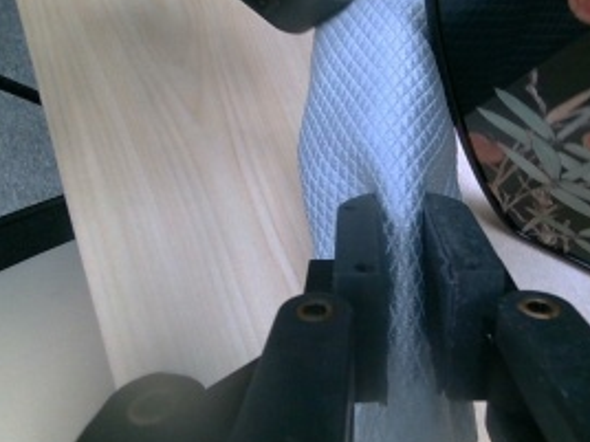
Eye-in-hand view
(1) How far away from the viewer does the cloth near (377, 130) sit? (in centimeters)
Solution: The depth is 9.2 centimeters.
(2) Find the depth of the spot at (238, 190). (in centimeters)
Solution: Somewhere near 21.0 centimeters.
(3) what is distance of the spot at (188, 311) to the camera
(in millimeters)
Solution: Its depth is about 205 millimeters.
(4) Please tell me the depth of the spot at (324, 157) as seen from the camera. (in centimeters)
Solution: The camera is 9.8 centimeters from the spot at (324, 157).
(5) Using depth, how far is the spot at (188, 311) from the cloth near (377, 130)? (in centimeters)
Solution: ~13.9 centimeters
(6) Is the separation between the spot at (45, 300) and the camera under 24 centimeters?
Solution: no
